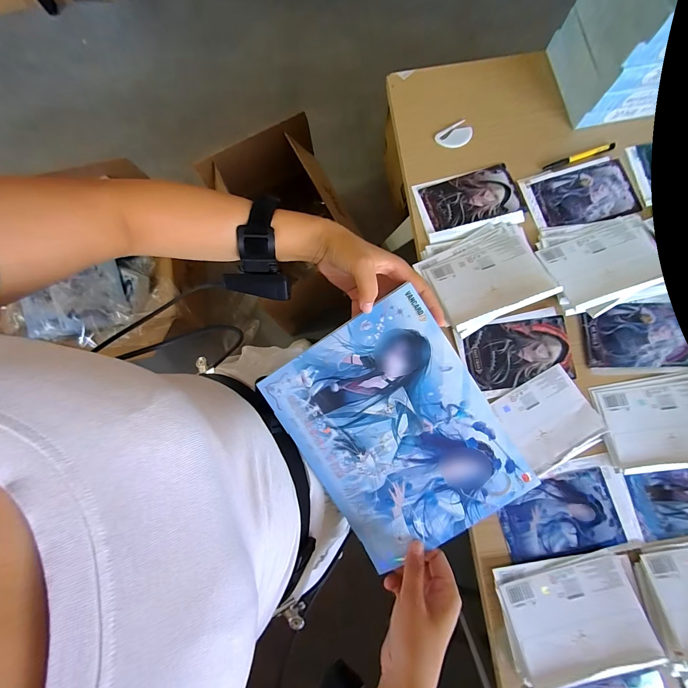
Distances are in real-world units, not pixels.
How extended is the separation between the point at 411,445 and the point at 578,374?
390 millimetres

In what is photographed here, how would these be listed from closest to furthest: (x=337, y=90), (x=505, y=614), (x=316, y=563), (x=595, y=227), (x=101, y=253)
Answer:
(x=101, y=253), (x=316, y=563), (x=505, y=614), (x=595, y=227), (x=337, y=90)

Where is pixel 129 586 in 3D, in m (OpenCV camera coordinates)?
(-0.094, 0.106, 0.139)

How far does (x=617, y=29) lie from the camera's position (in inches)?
20.28

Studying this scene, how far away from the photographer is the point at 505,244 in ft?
1.823

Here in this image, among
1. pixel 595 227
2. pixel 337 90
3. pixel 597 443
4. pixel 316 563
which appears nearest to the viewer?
pixel 316 563

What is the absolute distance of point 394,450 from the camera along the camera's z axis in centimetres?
31.9

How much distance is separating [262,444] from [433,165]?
59.2 centimetres

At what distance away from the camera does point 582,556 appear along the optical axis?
47.1cm

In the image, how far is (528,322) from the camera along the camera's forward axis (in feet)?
1.767

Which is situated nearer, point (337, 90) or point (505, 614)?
point (505, 614)

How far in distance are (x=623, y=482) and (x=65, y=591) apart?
668mm

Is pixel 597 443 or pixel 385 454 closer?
pixel 385 454

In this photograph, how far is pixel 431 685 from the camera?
250mm

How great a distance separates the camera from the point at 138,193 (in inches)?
10.67

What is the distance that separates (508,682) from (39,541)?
621mm

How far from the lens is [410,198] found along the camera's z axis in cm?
60.5

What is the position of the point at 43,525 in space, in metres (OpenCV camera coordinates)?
(-0.123, 0.074, 0.131)

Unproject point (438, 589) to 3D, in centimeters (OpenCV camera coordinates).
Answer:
(8.8, 22.8, 29.5)

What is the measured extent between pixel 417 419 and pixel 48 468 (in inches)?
10.59

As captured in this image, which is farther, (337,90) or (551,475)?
(337,90)

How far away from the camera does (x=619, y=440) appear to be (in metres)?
0.497

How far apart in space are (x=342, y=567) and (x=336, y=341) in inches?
15.06
